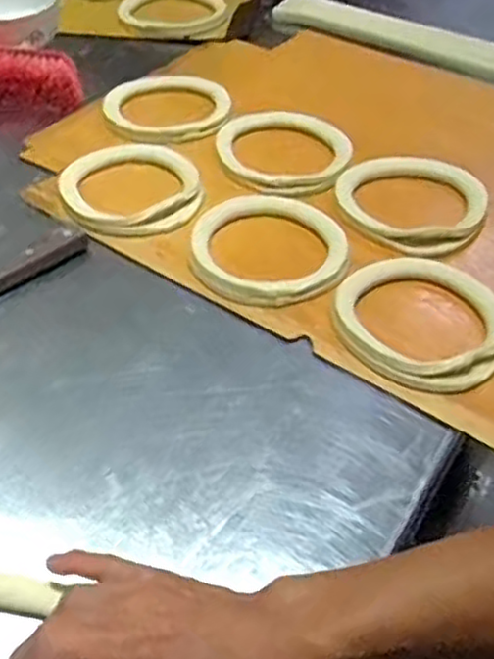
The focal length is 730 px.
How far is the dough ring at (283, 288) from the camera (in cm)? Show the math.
Opposite edges: (189, 250), (349, 250)
Actual span ~ 15.2 cm
Span in pixels = 349 - 189 = 160 px
Depth = focal length * actual span / span in pixels = 730 * 15.2 / 160 = 69.3 cm
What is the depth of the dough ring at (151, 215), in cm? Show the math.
Opposite edges: (61, 201), (200, 178)
Actual span ~ 15.0 cm
Span in pixels = sqrt((200 - 61)**2 + (201 - 178)**2) = 141 px
Depth = focal length * actual span / span in pixels = 730 * 15.0 / 141 = 77.7 cm
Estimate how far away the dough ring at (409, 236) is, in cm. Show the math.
Opposite edges: (336, 203), (488, 203)
Actual span ~ 15.7 cm
Span in pixels = 488 - 336 = 152 px
Depth = focal length * actual span / span in pixels = 730 * 15.7 / 152 = 75.4 cm
